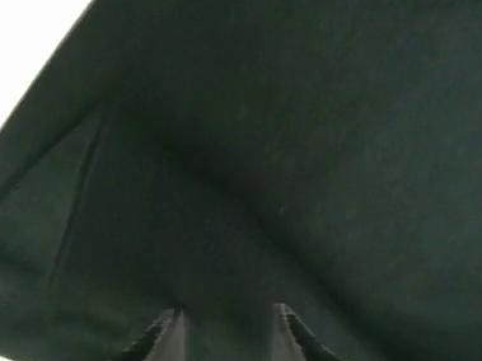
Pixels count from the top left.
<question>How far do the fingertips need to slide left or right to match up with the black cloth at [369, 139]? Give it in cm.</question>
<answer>right: 6.1</answer>
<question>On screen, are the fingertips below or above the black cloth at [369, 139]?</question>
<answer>below</answer>
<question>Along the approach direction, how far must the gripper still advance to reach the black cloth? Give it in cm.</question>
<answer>9.2</answer>
